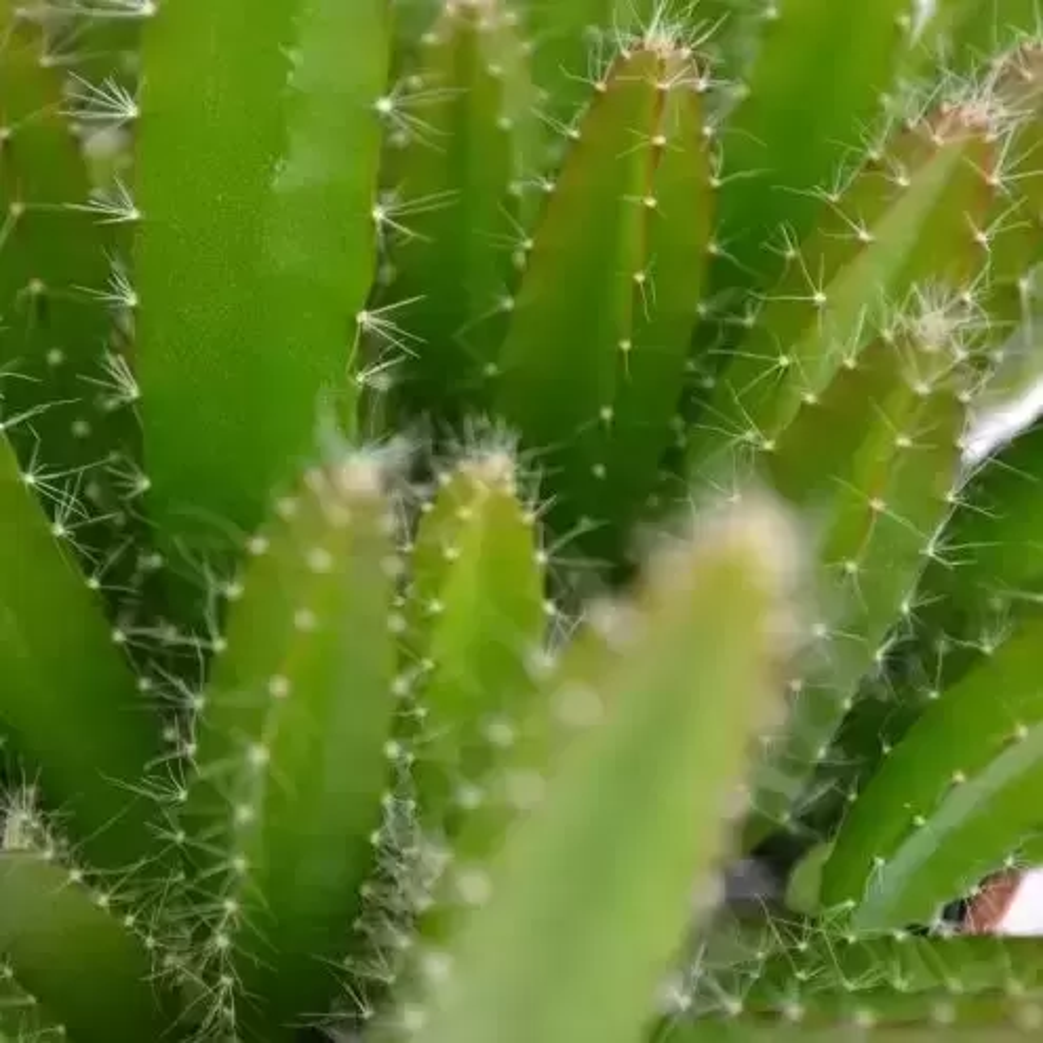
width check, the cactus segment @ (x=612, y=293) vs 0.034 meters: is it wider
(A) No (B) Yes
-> (A)
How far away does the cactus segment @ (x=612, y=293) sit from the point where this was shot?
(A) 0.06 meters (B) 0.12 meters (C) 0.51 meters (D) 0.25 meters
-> (D)
